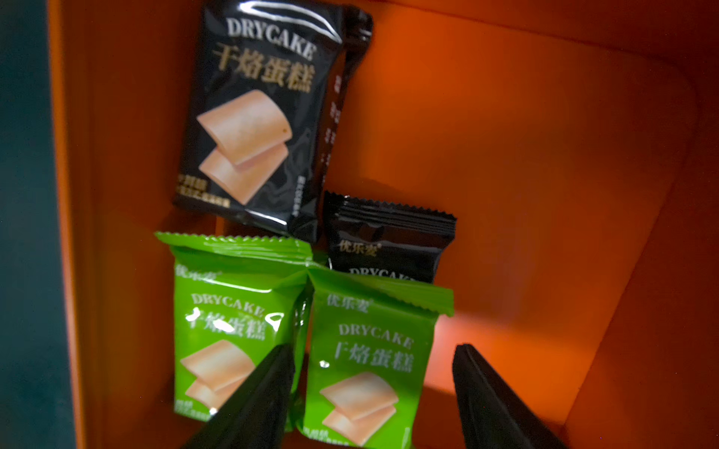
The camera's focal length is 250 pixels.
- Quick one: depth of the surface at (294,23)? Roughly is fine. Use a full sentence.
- From the look of it, the surface at (294,23) is 9 cm from the camera.
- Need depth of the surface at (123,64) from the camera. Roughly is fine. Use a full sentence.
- The distance between the lens and the surface at (123,64) is 8 cm.
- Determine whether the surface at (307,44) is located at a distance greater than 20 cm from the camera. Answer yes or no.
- No
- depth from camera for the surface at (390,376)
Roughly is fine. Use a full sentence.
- The surface at (390,376) lies at roughly 10 cm from the camera.
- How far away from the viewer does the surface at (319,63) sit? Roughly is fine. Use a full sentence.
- Looking through the camera, the surface at (319,63) is about 9 cm away.
